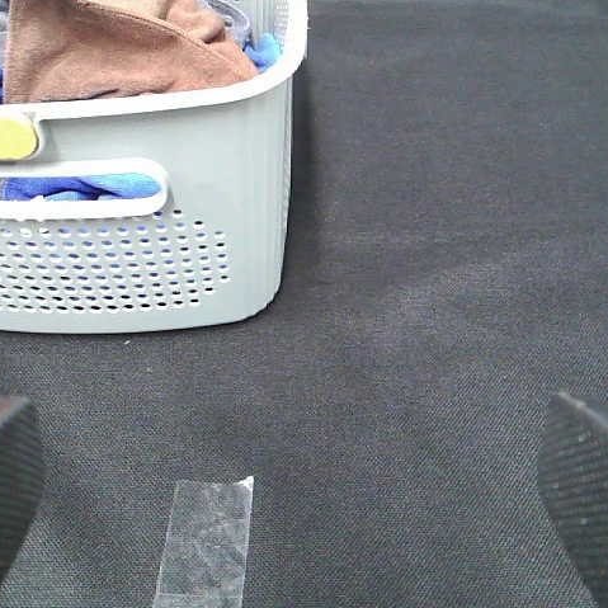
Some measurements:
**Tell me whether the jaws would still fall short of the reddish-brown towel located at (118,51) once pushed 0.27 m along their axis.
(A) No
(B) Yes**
(B) Yes

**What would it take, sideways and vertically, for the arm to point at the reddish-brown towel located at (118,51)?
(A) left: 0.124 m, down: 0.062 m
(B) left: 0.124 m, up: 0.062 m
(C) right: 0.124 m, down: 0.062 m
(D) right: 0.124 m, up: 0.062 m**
(B) left: 0.124 m, up: 0.062 m

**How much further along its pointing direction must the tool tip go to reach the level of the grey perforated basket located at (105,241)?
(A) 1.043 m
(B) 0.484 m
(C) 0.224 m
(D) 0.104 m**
(C) 0.224 m

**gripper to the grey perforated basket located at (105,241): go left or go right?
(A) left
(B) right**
(A) left

